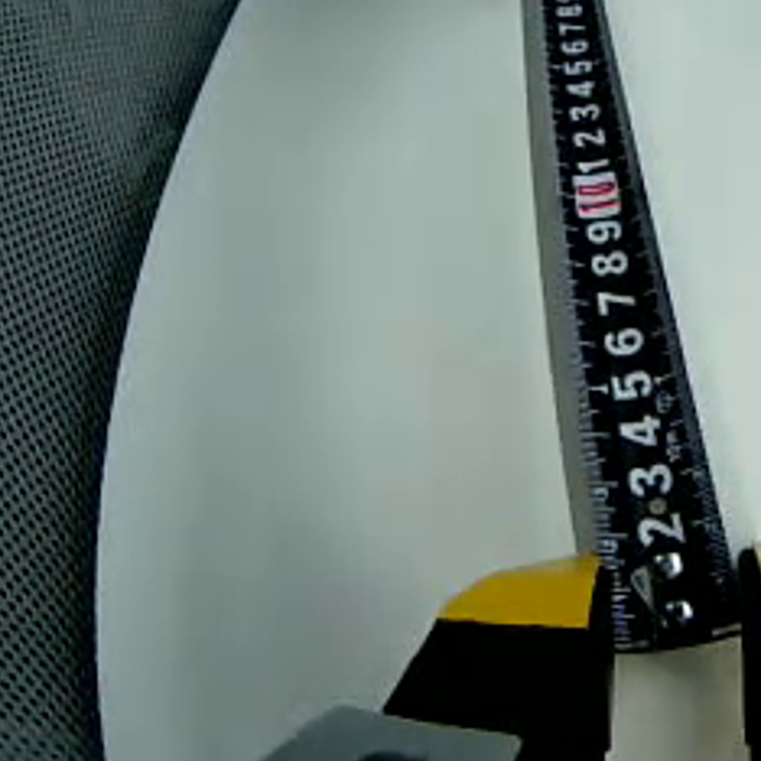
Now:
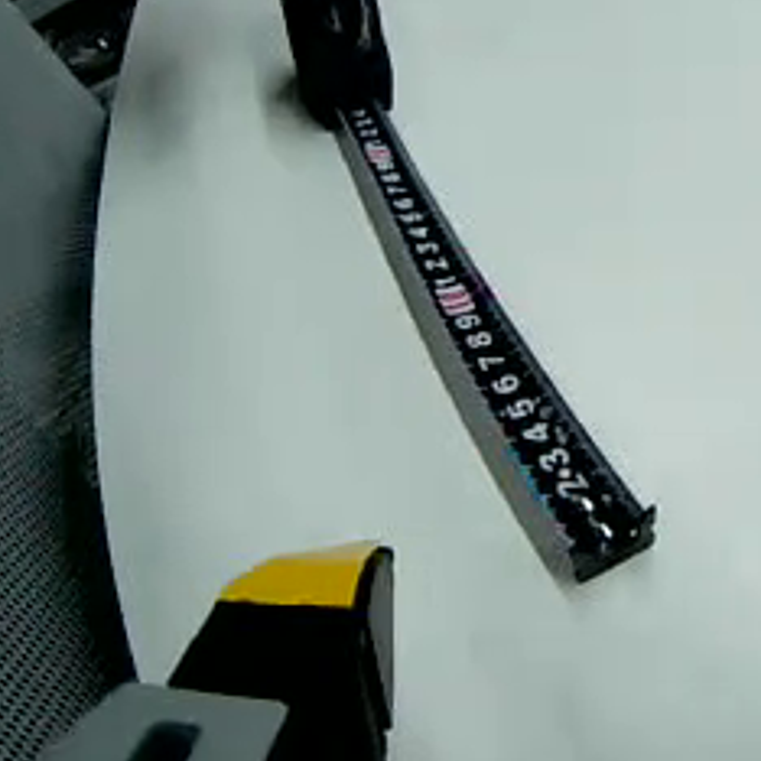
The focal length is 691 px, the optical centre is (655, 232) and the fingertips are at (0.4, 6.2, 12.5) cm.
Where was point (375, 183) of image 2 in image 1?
[544, 21]
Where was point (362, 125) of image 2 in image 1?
out of view
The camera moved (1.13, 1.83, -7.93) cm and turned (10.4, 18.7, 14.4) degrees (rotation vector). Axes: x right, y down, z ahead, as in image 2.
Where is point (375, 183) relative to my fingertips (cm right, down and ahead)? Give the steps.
Same point in image 1: (544, 21)
Lens distortion: too large to triangulate
Depth by eye ≈ 26.6 cm
Right of the camera ≈ -11.4 cm
Down from the camera ≈ -2.0 cm
From the fingertips = (right, down, depth) - fingertips = (-11.4, -2.0, 26.6) - (0.4, 6.2, 12.5) = (-11.8, -8.2, 14.1) cm
Would closing now pinch that exact spot? no
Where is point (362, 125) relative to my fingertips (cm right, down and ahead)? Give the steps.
Same point in image 1: out of view, so can't triangulate
Depth by eye ≈ 29.4 cm
Right of the camera ≈ -13.4 cm
Down from the camera ≈ -4.9 cm
From the fingertips = (right, down, depth) - fingertips = (-13.4, -4.9, 29.4) - (0.4, 6.2, 12.5) = (-13.8, -11.1, 16.9) cm
Would closing now pinch that exact spot? no
